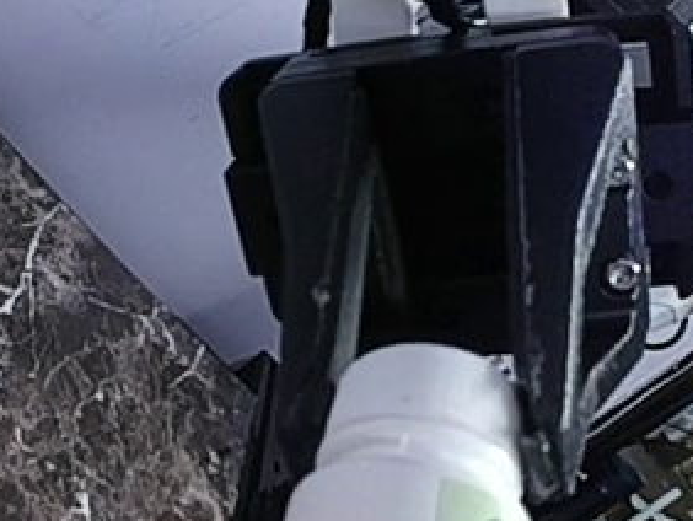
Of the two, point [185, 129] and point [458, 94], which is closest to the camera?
Point [458, 94].

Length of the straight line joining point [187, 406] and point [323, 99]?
0.510m.

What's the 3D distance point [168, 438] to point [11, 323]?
0.138m.

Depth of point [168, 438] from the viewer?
0.574m.

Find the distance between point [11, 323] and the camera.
0.509m.

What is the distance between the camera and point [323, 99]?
0.150m.

